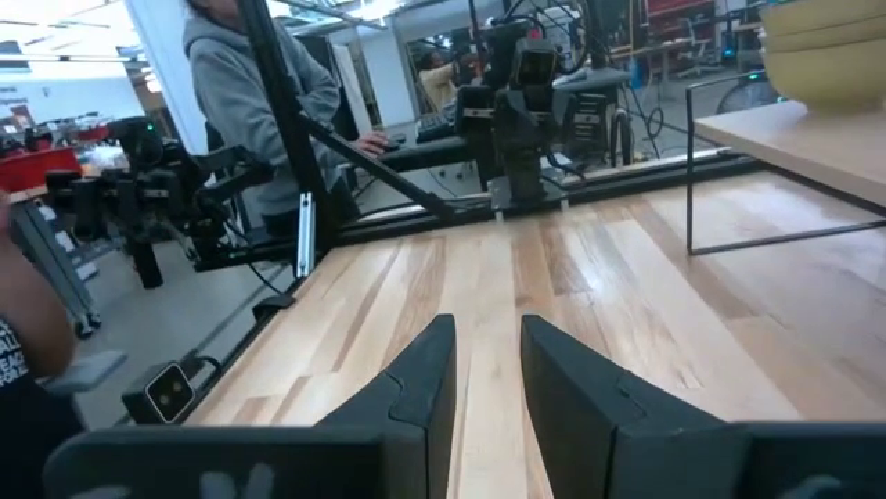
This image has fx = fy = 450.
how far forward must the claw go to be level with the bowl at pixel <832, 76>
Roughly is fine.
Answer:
approx. 10 in
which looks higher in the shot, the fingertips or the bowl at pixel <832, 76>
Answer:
the bowl at pixel <832, 76>
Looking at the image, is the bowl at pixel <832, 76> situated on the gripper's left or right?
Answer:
right
